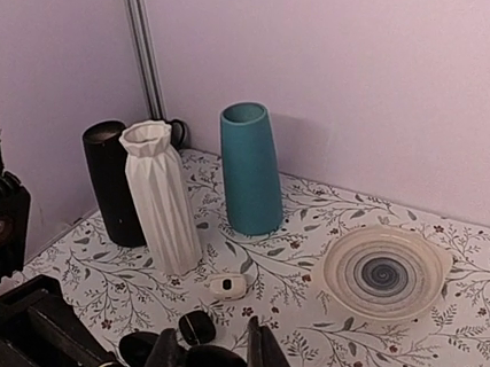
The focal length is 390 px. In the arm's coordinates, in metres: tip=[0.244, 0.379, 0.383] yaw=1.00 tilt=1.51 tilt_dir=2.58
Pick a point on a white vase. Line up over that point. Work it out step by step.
White vase: pixel (155, 179)
Going straight down, the gripper lands: below the picture
Error right in the picture ~ -0.102 m
Error up in the picture ~ 0.367 m
Picture right, in the arm's axes = (cos(yaw), sin(yaw)) = (cos(1.00), sin(1.00)) = (0.540, 0.841)
Picture up, in the arm's axes = (-sin(yaw), cos(yaw)) = (-0.841, 0.540)
Move = error right * picture right + error up * picture up = -0.102 * (0.540, 0.841) + 0.367 * (-0.841, 0.540) = (-0.364, 0.112) m
New position = tip + move = (0.244, 0.379) + (-0.364, 0.112) = (-0.120, 0.491) m
Length of the move = sqrt((-0.364)**2 + 0.112**2) = 0.381 m
Lined up to begin with (within 0.02 m)? 0.381 >= 0.02, so no
